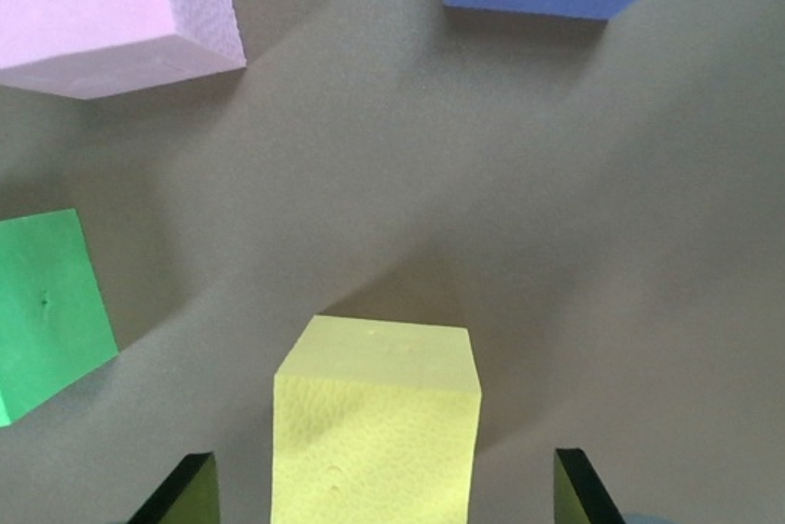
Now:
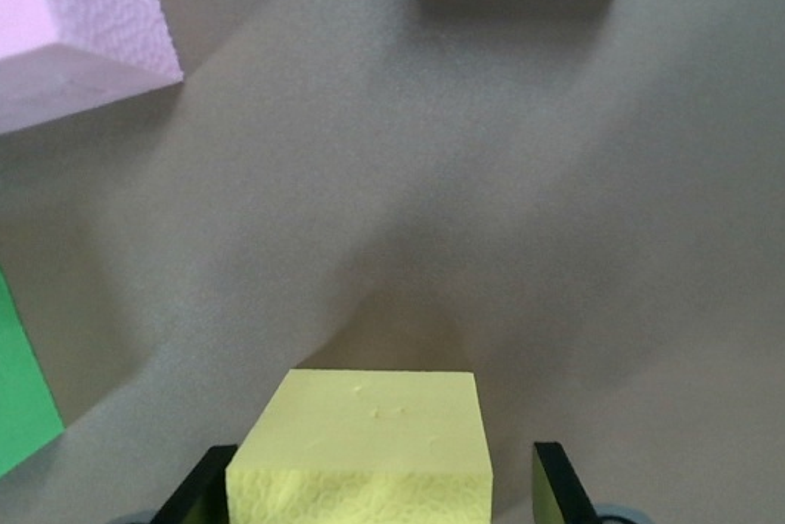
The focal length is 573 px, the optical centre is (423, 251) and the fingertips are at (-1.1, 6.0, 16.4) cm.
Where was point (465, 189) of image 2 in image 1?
[472, 175]
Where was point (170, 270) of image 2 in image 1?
[220, 225]
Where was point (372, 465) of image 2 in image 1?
[387, 381]
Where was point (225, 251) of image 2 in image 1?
[268, 212]
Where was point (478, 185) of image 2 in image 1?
[483, 172]
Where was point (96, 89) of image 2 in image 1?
[178, 69]
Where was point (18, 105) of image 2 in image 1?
[115, 77]
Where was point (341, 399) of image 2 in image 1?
[359, 338]
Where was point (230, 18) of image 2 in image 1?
[289, 18]
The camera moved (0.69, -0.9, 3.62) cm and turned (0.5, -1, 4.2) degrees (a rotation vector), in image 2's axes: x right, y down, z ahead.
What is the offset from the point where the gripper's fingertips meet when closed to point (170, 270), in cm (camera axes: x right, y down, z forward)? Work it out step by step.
In image 1: (220, 225)
Lens distortion: small
With the camera's turn undone = (220, 225) rotated by (-0.5, 1, -4.2) degrees = (230, 245)
Shift in x = 230 - 170 = 60 px
Pixels from centre = 230 - 423 = -193 px
Depth = (focal length * move right - pixels from centre * move ahead) / shift = (573 * 0.69 - (-193) * 3.62) / 60 = (395.37 - (-698.66)) / 60 = 1094.03 / 60 = 18.2 cm
Right of the camera = (x - centre x) * depth / focal length = (170 - 423) * 18.2 / 573 = -8.0 cm
Down from the camera = (y - centre y) * depth / focal length = (270 - 251) * 18.2 / 573 = 0.6 cm
Offset = (right, down, depth) - fingertips = (-8.0, 0.6, 18.2) - (-1.1, 6.0, 16.4) = (-6.9, -5.4, 1.8) cm
Between the fingers? no
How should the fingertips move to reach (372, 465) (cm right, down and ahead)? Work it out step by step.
In image 1: (387, 381)
Lens distortion: small
With the camera's turn undone = (387, 381) rotated by (-0.5, 1, -4.2) degrees = (407, 388)
Shift in y = 388 - 465 = -77 px
Pixels from centre = 388 - 251 = 137 px
Depth = (focal length * move down - pixels from centre * move ahead) / shift = (573 * (-0.9) - 137 * 3.62) / (-77) = (-515.7 - 495.94) / (-77) = -1011.64 / (-77) = 13.1 cm
Right of the camera = (x - centre x) * depth / focal length = (372 - 423) * 13.1 / 573 = -1.2 cm
Down from the camera = (y - centre y) * depth / focal length = (465 - 251) * 13.1 / 573 = 4.9 cm
Offset = (right, down, depth) - fingertips = (-1.2, 4.9, 13.1) - (-1.1, 6.0, 16.4) = (-0.1, -1.1, -3.3) cm
Between the fingers? maybe
